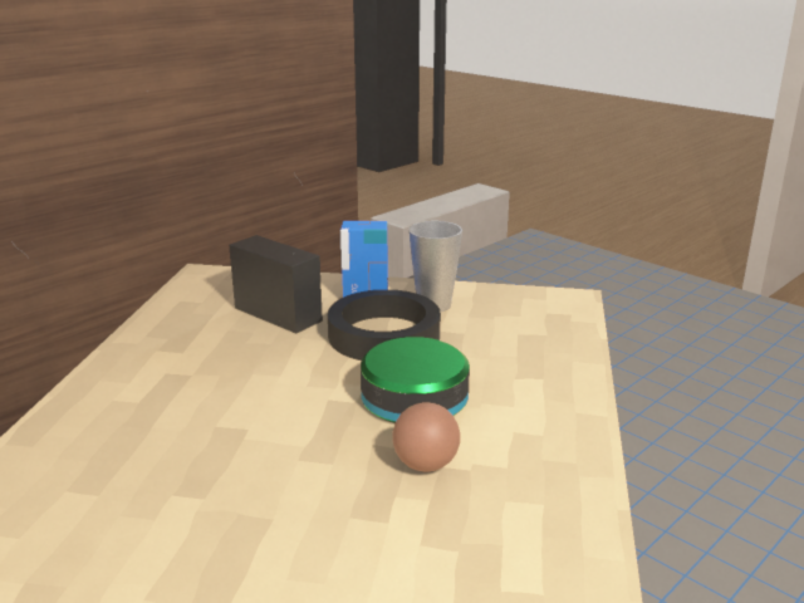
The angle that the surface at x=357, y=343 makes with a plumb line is 0°.
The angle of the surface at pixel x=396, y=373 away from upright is 90°.
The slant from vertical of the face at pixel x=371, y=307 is 0°.
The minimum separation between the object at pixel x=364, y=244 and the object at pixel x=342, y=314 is 1.8 centimetres.
